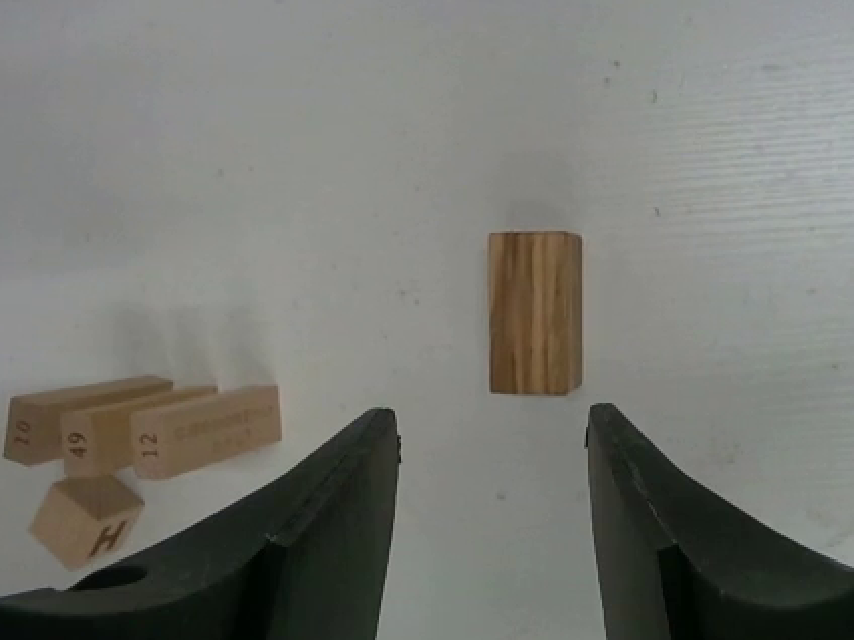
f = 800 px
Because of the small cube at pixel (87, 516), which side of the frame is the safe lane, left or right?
right

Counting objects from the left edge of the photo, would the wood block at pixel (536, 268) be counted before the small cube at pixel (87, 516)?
no

